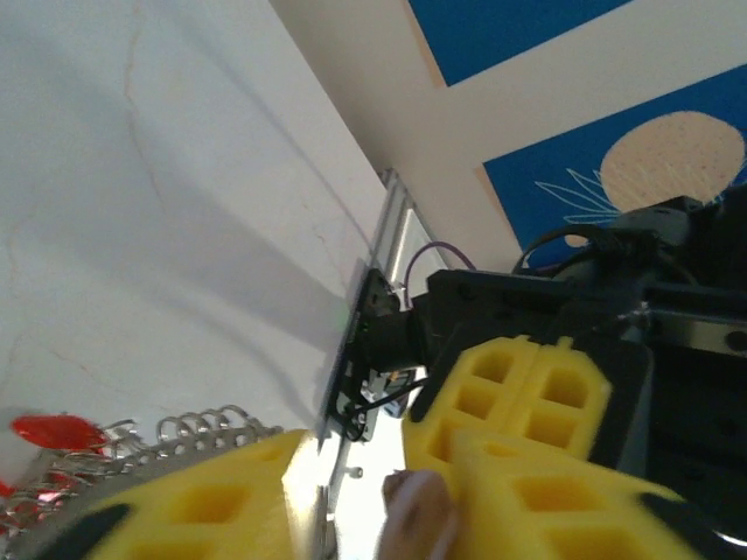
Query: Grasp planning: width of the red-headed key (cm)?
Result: I'd estimate 1.7 centimetres.
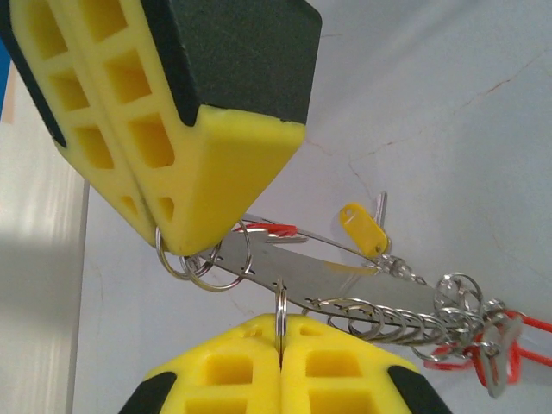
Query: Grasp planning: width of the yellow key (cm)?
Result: I'd estimate 2.2 centimetres.
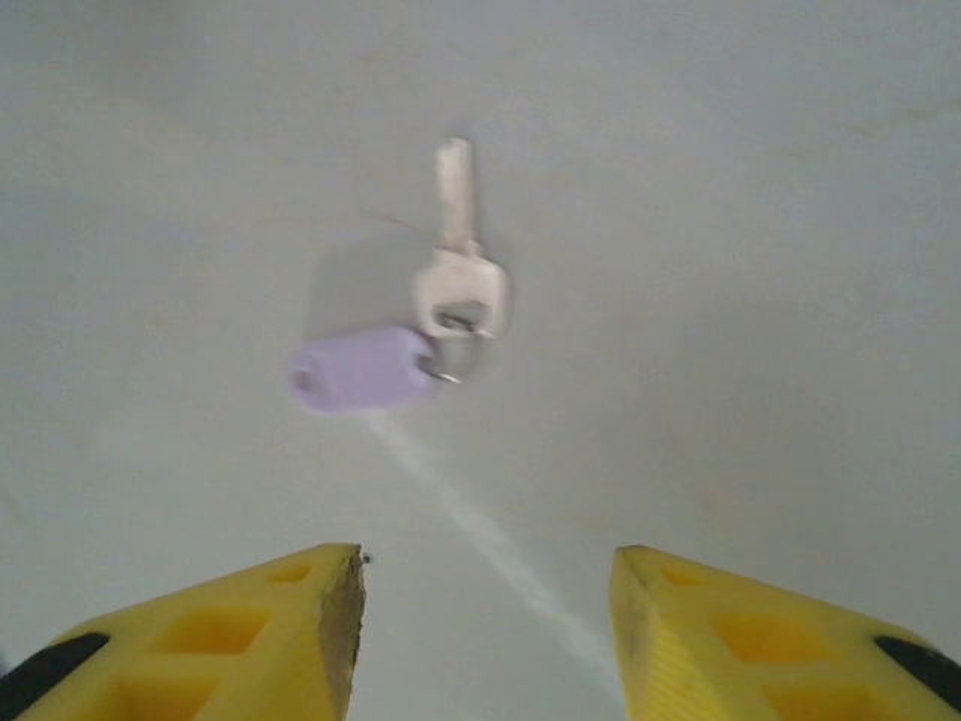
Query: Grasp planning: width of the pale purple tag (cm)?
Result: I'd estimate 2.1 centimetres.
